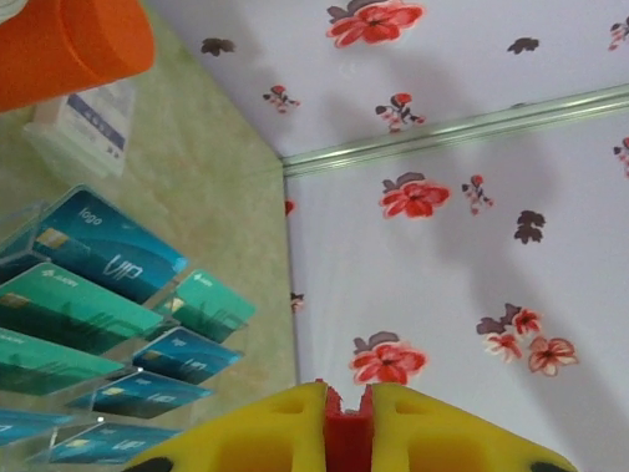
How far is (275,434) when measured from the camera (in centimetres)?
7.2

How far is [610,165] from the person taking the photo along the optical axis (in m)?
0.748

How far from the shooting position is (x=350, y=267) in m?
0.832

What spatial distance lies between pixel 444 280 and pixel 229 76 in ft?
1.469

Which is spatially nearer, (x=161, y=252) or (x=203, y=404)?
(x=161, y=252)

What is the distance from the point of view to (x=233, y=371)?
0.556 metres

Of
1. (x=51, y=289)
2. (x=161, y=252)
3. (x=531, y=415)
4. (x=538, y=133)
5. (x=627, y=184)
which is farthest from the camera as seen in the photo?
(x=538, y=133)

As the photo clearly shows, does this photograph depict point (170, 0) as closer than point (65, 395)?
No

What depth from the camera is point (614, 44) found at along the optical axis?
0.664m

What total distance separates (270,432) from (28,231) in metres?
0.177

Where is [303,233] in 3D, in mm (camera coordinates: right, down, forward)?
(-19, -5, 876)

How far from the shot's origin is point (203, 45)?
0.608 metres

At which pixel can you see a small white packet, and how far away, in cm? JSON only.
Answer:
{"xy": [81, 127], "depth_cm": 34.8}

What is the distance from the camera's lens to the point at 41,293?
0.716 ft

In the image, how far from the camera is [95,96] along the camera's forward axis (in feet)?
1.206

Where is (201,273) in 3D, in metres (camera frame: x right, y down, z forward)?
(-0.068, 0.022, 0.299)

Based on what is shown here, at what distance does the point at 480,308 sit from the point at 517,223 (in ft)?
0.493

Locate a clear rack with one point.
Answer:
(19, 451)

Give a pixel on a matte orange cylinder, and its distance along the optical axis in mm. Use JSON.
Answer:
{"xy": [50, 46], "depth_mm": 254}

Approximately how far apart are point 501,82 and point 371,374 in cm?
49.6
